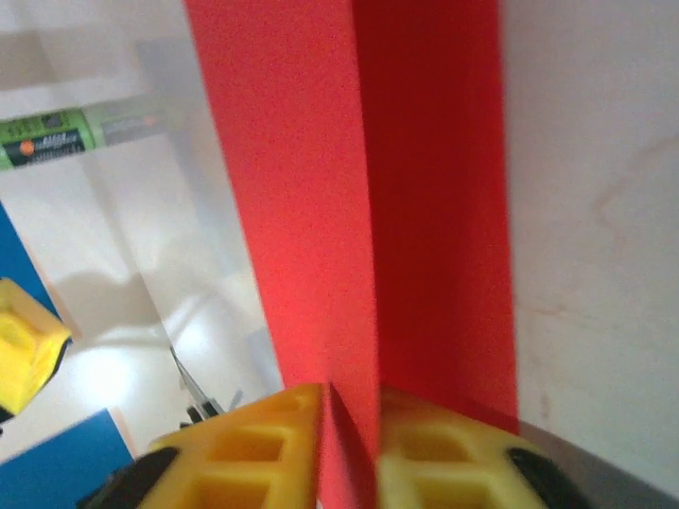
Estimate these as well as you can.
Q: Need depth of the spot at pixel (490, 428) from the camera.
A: Its depth is about 6.9 cm.
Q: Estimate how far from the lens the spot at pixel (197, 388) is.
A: The spot at pixel (197, 388) sits about 59.6 cm away.
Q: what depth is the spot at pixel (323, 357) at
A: Its depth is about 10.1 cm.
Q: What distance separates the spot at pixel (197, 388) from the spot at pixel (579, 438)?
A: 60.5 cm
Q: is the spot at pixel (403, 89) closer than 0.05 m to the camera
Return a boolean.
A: False
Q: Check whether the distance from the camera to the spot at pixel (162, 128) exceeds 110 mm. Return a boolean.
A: True
